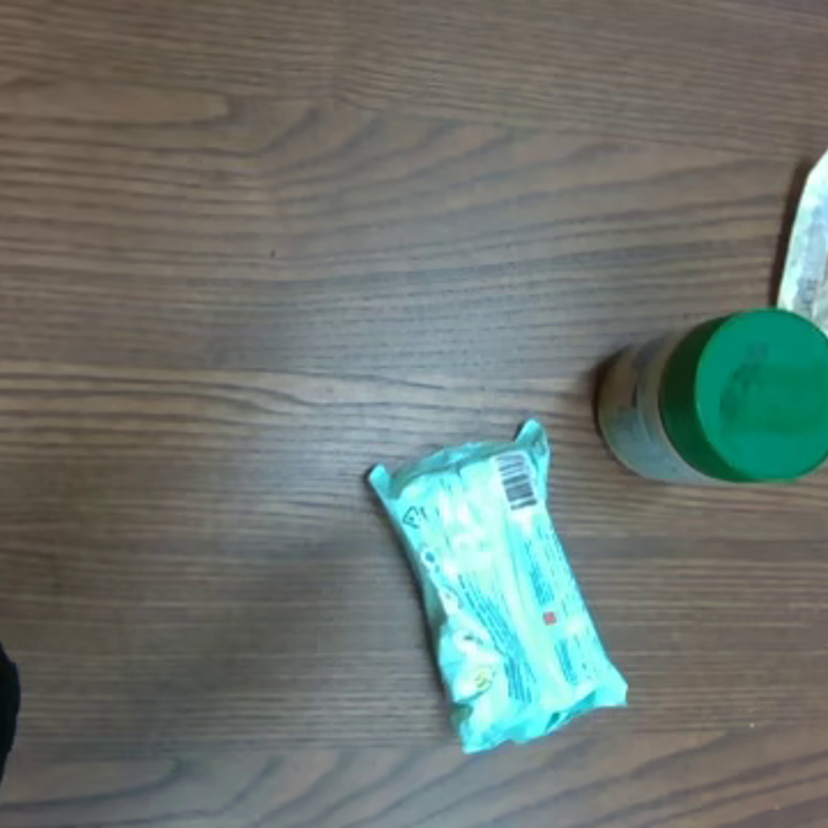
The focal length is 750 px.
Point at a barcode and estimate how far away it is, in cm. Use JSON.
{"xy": [511, 463], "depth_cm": 32.1}
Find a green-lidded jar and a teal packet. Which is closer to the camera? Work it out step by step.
Green-lidded jar: pixel (721, 401), depth: about 27.3 cm
Teal packet: pixel (527, 668), depth: about 30.9 cm
Depths: 27.3 < 30.9
Closer: green-lidded jar
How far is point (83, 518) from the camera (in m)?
0.307
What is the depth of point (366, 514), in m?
0.329
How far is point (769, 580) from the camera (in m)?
0.364
